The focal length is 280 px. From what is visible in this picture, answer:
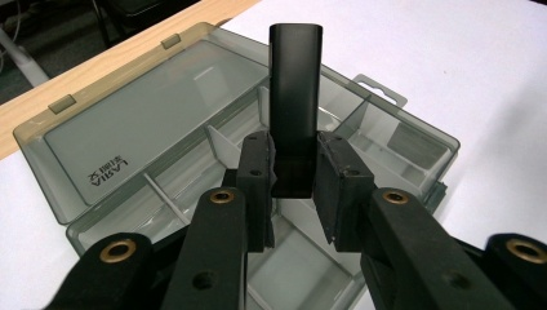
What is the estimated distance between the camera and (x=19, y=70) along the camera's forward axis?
1250 millimetres

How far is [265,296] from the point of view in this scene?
0.539ft

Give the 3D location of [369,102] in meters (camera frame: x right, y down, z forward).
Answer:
(0.069, -0.038, 0.201)

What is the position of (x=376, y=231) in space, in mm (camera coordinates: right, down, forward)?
(26, 19, 70)

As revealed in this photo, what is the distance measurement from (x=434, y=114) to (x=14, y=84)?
63.34 inches

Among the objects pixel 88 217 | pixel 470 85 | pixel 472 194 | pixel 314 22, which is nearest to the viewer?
pixel 88 217

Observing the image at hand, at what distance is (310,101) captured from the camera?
9.1cm

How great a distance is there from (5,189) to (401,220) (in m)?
0.27

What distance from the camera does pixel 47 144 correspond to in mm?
227

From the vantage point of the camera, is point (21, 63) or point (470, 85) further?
point (21, 63)

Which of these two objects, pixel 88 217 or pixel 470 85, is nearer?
pixel 88 217

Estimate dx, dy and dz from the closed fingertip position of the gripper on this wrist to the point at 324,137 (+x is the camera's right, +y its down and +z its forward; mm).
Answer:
(7, -8, -17)

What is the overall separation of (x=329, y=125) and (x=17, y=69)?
1621 millimetres

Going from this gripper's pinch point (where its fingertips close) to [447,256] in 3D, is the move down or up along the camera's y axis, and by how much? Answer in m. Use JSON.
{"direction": "down", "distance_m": 0.017}

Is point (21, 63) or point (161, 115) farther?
point (21, 63)

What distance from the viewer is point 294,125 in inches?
3.65

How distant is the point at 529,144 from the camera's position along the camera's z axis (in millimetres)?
220

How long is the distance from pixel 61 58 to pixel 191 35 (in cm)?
140.0

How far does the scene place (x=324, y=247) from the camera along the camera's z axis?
17.2 centimetres

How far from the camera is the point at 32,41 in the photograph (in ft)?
4.50

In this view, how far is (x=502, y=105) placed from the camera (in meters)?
0.24

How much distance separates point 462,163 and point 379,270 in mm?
187

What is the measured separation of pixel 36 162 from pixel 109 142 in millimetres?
54

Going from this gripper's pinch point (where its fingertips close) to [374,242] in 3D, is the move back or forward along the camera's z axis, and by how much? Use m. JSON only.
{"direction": "back", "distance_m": 0.040}

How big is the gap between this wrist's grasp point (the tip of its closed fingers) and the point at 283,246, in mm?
88

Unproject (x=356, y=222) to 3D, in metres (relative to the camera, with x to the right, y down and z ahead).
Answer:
(0.023, 0.019, 0.078)

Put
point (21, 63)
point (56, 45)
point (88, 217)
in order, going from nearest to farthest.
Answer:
1. point (88, 217)
2. point (21, 63)
3. point (56, 45)
